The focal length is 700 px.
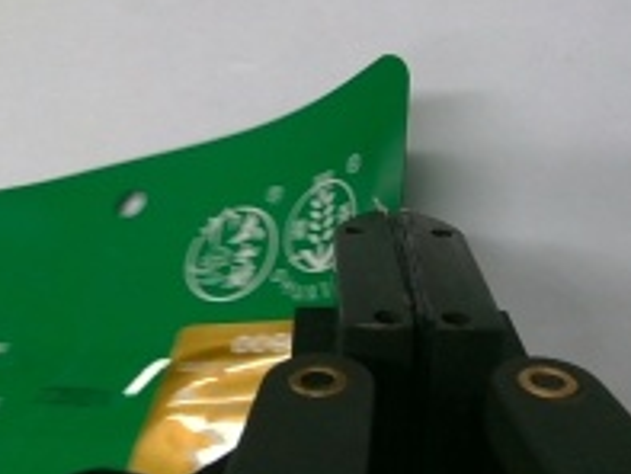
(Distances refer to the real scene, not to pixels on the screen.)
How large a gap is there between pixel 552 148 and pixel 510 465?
0.080m

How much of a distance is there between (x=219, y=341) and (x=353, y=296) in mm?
46

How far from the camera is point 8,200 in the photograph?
0.629ft

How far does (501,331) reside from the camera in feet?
0.249

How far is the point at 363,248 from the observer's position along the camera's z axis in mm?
98

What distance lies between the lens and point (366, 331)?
0.256 feet

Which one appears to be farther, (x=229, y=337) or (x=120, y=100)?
(x=120, y=100)

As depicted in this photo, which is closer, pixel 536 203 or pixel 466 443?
pixel 466 443

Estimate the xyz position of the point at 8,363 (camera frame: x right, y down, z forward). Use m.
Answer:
(-0.071, 0.029, 0.161)

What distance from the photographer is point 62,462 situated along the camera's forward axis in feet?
0.419

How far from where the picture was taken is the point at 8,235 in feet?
0.606

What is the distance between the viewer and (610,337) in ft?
0.361

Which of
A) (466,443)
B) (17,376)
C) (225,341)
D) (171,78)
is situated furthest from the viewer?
(171,78)

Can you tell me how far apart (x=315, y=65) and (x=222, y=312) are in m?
0.071

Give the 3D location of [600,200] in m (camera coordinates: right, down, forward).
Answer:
(0.050, -0.006, 0.122)

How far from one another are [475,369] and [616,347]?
0.145 ft

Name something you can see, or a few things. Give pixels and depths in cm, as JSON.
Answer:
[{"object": "pouch", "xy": [52, 344], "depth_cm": 15.6}]

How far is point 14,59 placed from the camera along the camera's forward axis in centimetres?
23.4
